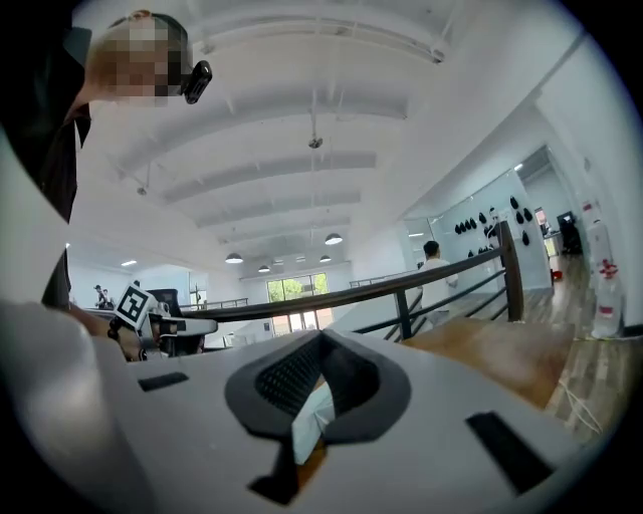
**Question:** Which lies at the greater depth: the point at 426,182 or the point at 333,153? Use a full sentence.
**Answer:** Comparing how far the point at 426,182 and the point at 333,153 are from the camera, the farther is the point at 333,153.

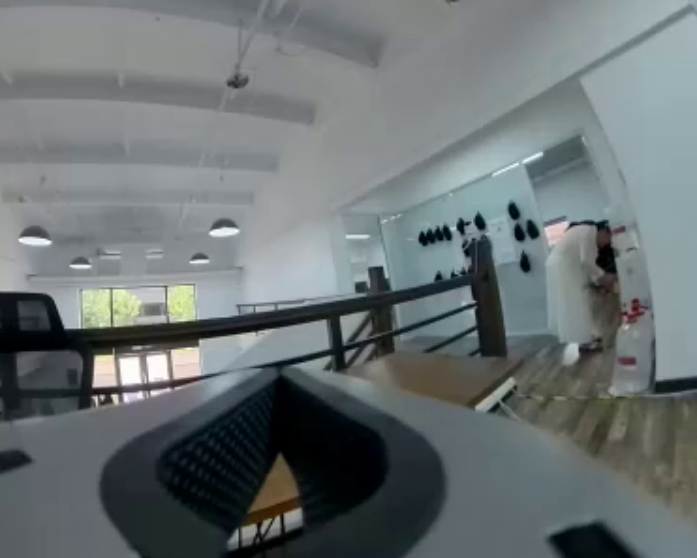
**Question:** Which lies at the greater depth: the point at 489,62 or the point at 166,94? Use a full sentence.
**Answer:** Comparing how far the point at 489,62 and the point at 166,94 are from the camera, the farther is the point at 166,94.

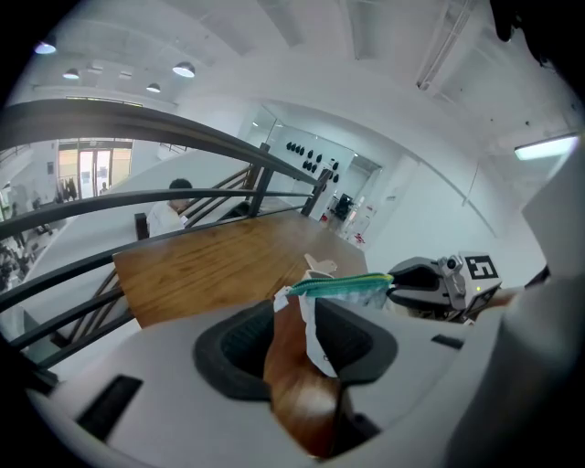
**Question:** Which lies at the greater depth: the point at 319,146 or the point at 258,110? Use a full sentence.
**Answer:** Comparing how far the point at 319,146 and the point at 258,110 are from the camera, the farther is the point at 319,146.

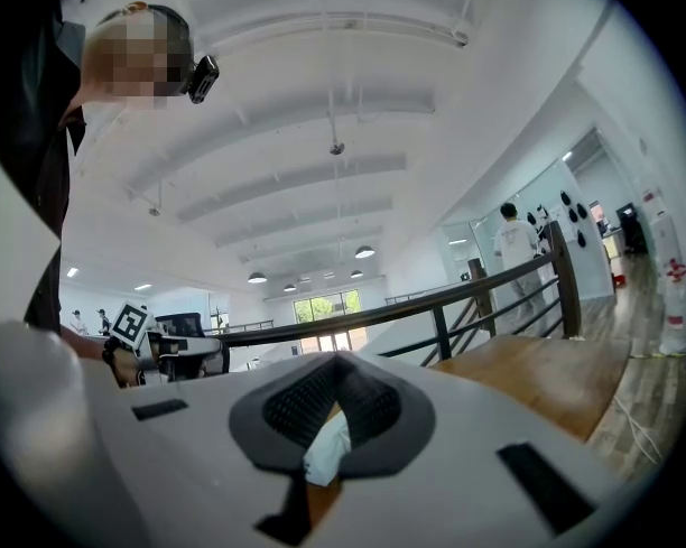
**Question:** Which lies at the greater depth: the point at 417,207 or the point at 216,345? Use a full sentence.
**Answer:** Comparing how far the point at 417,207 and the point at 216,345 are from the camera, the farther is the point at 417,207.

